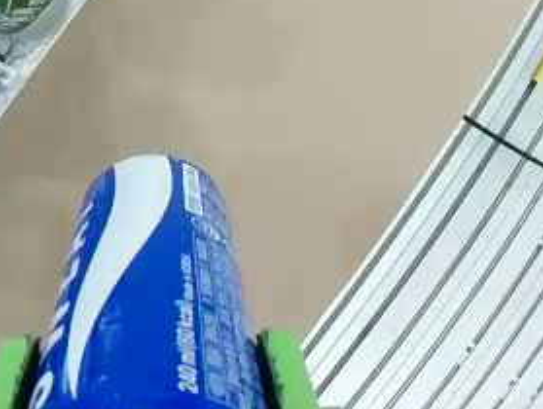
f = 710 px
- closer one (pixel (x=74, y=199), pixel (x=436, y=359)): Pixel (x=74, y=199).
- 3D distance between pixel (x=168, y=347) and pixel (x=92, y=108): 27.6 centimetres.
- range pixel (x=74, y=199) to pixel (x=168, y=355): 27.5 centimetres.
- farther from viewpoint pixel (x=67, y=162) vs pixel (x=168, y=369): Pixel (x=67, y=162).
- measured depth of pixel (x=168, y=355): 12.2 centimetres.
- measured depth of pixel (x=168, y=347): 12.4 centimetres.
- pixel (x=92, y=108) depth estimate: 37.6 centimetres.
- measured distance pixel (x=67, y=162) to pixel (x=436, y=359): 35.6 centimetres.
